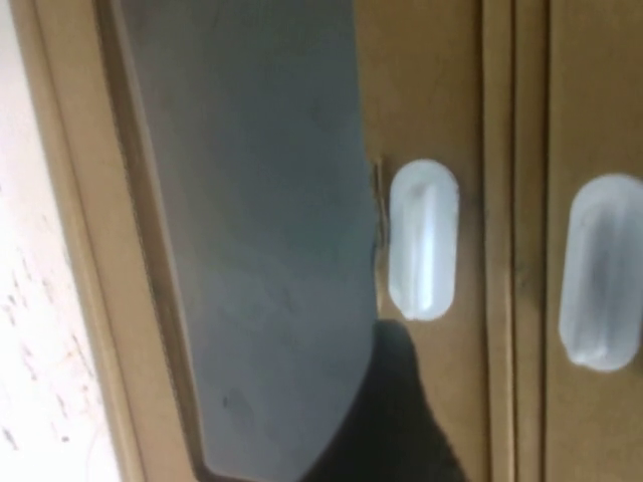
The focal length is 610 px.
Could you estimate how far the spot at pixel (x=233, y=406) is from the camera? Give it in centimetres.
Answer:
19.4 centimetres
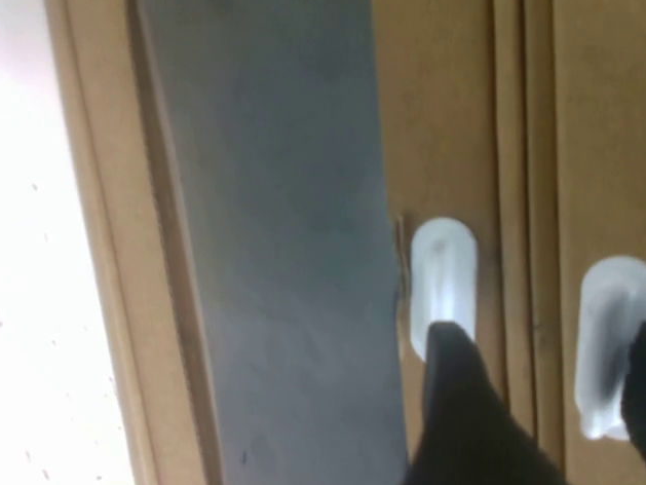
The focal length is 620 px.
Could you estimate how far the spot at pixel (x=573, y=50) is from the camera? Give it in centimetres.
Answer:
12.3 centimetres
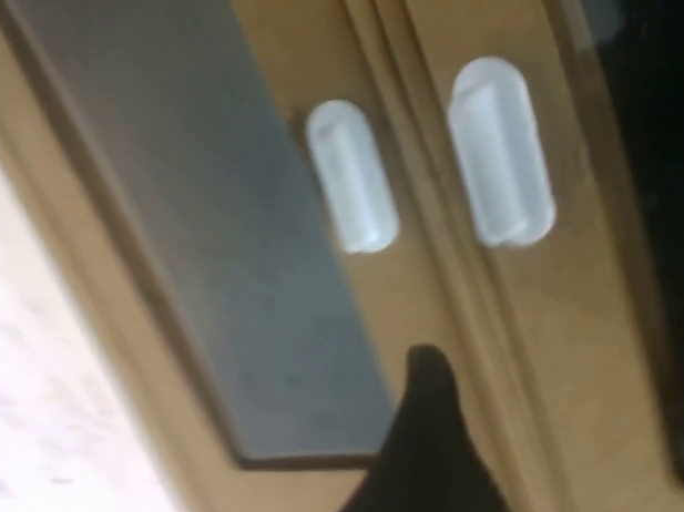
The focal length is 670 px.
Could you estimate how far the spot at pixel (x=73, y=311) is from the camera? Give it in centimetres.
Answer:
21.5 centimetres
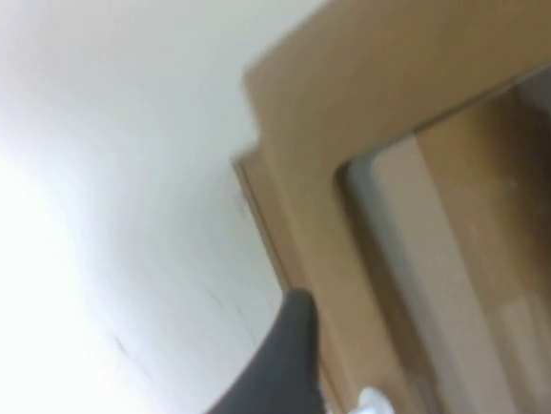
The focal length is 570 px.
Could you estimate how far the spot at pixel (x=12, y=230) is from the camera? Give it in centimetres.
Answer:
28.0 centimetres
